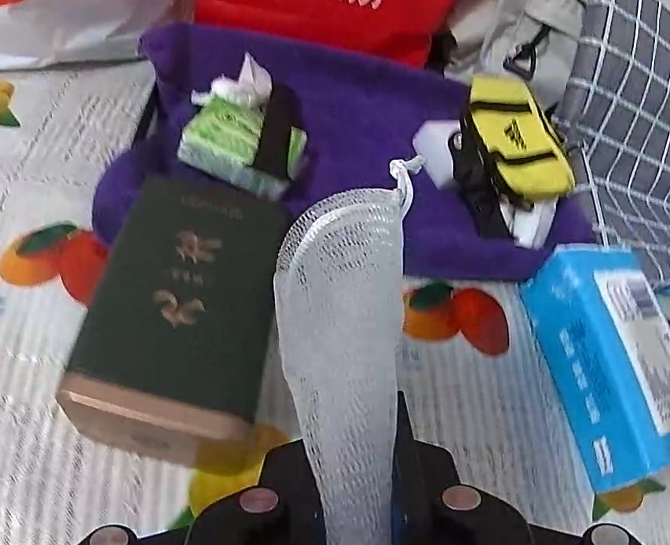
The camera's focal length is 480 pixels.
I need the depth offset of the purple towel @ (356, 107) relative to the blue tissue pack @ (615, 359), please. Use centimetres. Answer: 15.3 centimeters.
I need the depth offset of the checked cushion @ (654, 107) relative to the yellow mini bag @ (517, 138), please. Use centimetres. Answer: 6.4 centimeters.
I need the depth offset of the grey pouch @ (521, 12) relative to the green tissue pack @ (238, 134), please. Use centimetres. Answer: 10.9 centimeters.
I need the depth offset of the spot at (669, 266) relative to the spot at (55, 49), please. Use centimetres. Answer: 6.8 centimeters.
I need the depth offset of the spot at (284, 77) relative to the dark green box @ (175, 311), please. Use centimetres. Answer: 20.5 centimeters.
